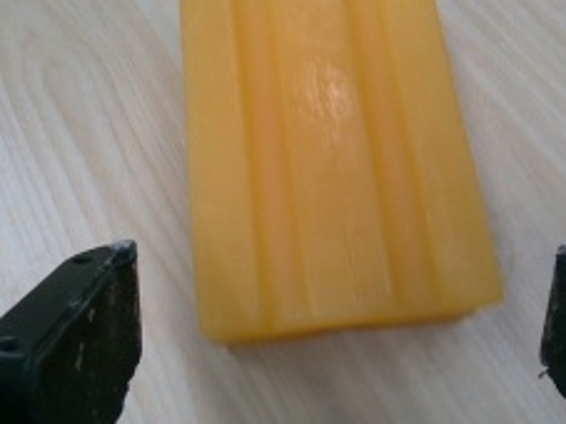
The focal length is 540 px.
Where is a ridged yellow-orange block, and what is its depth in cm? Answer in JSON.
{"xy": [342, 238], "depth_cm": 13.3}
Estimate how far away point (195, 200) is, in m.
0.135
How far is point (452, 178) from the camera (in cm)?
13.5
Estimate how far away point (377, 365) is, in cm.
15.3
